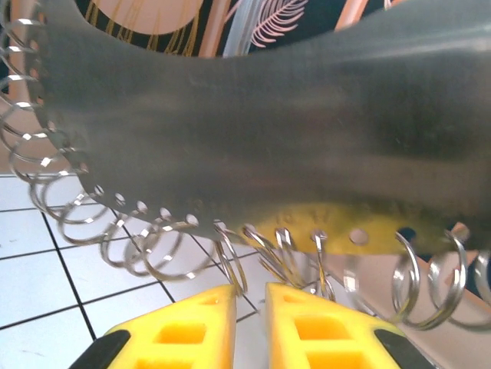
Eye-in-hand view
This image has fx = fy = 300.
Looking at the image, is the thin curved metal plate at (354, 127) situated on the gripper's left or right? I'd say right.
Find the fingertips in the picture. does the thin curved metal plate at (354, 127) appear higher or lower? The thin curved metal plate at (354, 127) is higher in the picture.
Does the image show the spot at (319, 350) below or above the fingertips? In the image, the spot at (319, 350) is below the fingertips.
